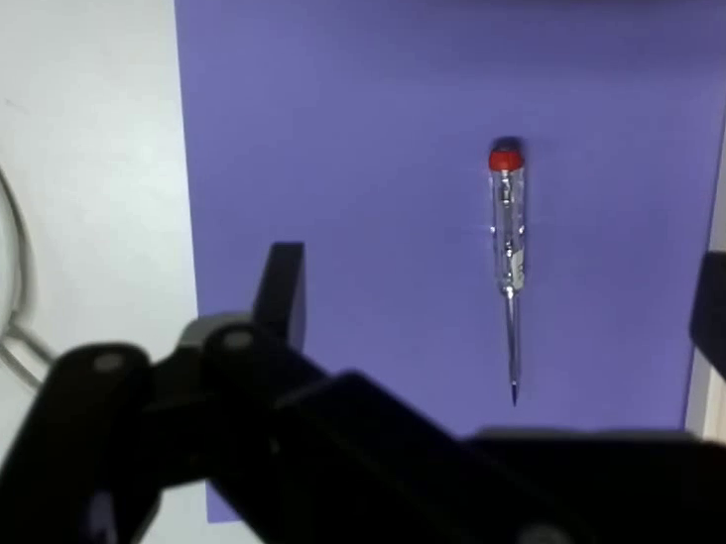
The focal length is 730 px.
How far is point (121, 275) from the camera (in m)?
0.378
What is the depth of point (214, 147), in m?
0.356
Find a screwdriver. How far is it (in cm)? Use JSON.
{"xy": [509, 226], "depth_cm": 35.1}
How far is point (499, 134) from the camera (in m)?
0.349
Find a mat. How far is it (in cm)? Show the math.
Pixel: (344, 59)
Edge pixels: (186, 158), (719, 158)
Apparent span = 719 - 186 = 533 px
Physical span ≈ 25.7 cm
Distance = focal length * physical span / apparent span = 730 * 25.7 / 533 = 35.2 cm
